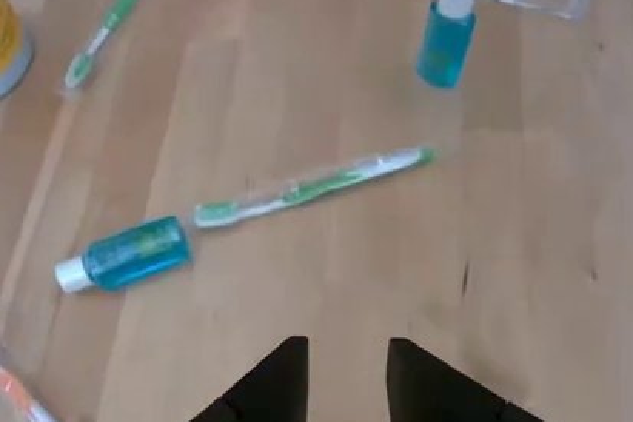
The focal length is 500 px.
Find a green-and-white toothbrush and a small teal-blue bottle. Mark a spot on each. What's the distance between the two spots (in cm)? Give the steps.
Green-and-white toothbrush: pixel (80, 68), depth ≈ 41.5 cm
Small teal-blue bottle: pixel (145, 250), depth ≈ 34.7 cm
Difference in the image plane ≈ 17.3 cm
Depth difference = 41.5 - 34.7 = 6.8 cm
Total distance = √(difference in the image plane² + depth difference²) = √(17.3² + 6.8²) = 18.6 cm
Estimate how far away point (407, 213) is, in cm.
36.6
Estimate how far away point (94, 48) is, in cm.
42.6
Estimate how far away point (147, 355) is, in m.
0.341
